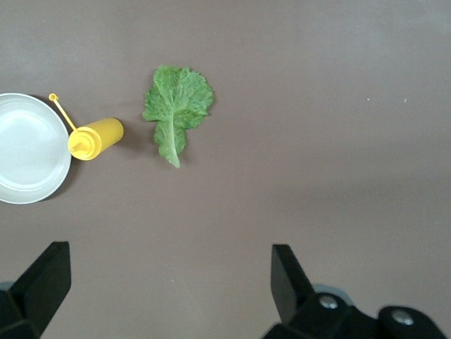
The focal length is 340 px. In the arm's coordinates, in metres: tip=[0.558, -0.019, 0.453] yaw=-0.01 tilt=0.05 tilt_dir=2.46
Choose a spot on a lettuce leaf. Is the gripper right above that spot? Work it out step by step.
Lettuce leaf: at (179, 98)
Where the gripper would land: (197, 138)
Error right in the picture: about -0.030 m
Error up in the picture: about 0.072 m
Picture right, in the arm's axes = (cos(yaw), sin(yaw)) = (cos(-0.01), sin(-0.01)) = (1.000, -0.010)
Picture up, in the arm's axes = (-sin(yaw), cos(yaw)) = (0.010, 1.000)
Move = error right * picture right + error up * picture up = -0.030 * (1.000, -0.010) + 0.072 * (0.010, 1.000) = (-0.029, 0.072) m
Target = tip + move = (0.558, -0.019) + (-0.029, 0.072) = (0.529, 0.053) m
Distance to move = sqrt((-0.029)^2 + 0.072^2) = 0.078 m
Lined up (within 0.02 m)? 0.078 >= 0.02, so no
